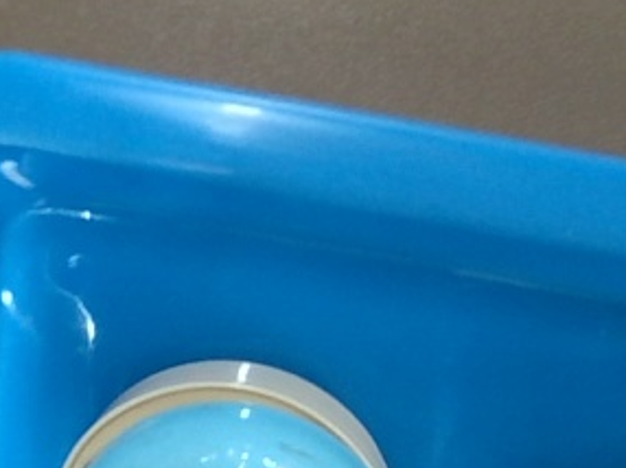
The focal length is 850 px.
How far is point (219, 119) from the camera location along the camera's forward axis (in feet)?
0.418

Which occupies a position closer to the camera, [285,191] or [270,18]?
[285,191]

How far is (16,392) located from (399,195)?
8.6 cm

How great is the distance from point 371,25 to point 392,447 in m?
0.079

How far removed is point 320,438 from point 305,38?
72 mm

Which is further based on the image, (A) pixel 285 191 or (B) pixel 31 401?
(B) pixel 31 401

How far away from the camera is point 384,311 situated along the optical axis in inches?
6.21

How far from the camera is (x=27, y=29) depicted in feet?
0.515

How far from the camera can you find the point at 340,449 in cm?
13.1

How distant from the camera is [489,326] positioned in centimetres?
15.8

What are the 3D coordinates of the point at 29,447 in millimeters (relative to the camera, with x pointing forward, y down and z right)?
(163, 42, -56)

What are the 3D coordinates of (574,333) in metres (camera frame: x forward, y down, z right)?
(0.157, 0.019, 0.048)

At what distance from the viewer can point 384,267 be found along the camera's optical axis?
0.513 ft

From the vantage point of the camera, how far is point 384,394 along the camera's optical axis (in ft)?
0.524

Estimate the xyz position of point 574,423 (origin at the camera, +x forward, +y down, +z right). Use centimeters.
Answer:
(16.0, 3.6, 5.0)

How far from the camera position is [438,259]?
15.3 centimetres

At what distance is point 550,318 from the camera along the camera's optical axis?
0.515 feet

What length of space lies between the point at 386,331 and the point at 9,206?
0.238 feet

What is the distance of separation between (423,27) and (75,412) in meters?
0.098

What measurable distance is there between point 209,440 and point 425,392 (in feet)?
0.165
